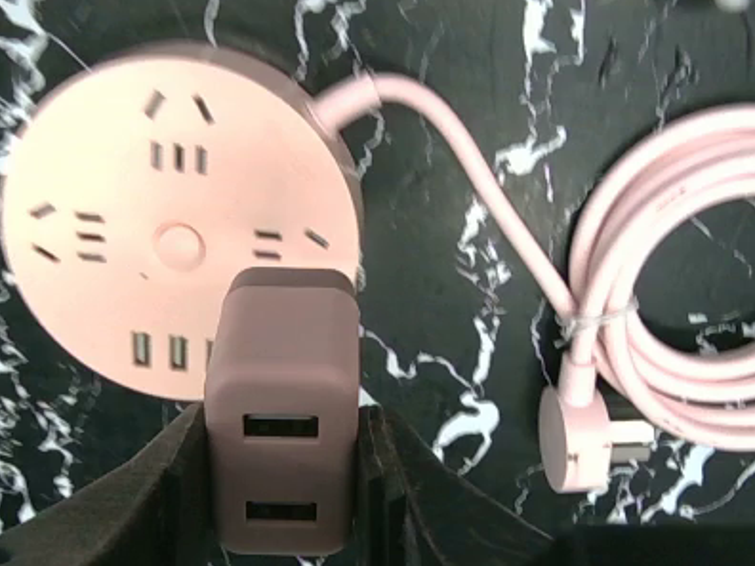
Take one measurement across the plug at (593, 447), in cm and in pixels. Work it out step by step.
True size: about 3.1 cm
Endpoints: (588, 490), (600, 398)
Apparent size = sqrt((600 - 588)^2 + (490 - 398)^2) = 93 px
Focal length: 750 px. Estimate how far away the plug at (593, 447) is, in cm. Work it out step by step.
Depth = focal length * true size / apparent size = 750 * 3.1 / 93 = 25.0 cm
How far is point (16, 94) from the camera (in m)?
0.234
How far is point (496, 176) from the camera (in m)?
0.238
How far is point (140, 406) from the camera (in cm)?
28.5
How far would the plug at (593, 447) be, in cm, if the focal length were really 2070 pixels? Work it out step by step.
Depth = focal length * true size / apparent size = 2070 * 3.1 / 93 = 69.0 cm
